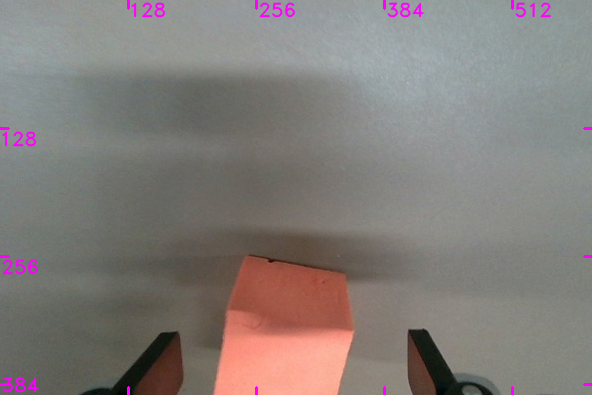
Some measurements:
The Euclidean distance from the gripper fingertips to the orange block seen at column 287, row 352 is 3.0 centimetres.
